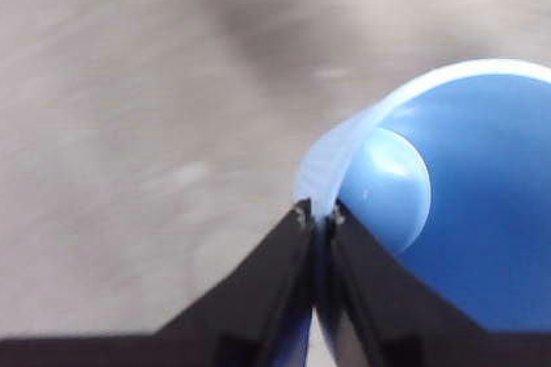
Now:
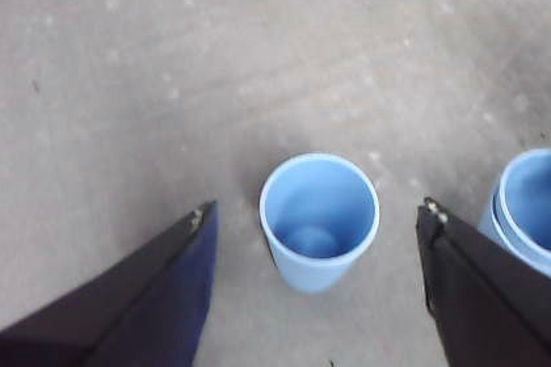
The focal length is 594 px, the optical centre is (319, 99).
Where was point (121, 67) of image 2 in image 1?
out of view
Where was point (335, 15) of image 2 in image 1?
out of view
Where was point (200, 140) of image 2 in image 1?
[106, 79]
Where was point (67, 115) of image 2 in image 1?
out of view
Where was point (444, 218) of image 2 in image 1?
on the gripper
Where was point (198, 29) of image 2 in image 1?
out of view
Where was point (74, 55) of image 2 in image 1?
out of view
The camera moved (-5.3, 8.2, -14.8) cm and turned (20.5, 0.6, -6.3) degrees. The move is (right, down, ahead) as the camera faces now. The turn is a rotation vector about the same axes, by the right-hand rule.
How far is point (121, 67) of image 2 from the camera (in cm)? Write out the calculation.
In image 1: out of view, so can't triangulate
Depth by eye ≈ 60.5 cm
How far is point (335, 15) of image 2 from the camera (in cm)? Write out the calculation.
In image 1: out of view, so can't triangulate
Depth by eye ≈ 66.9 cm
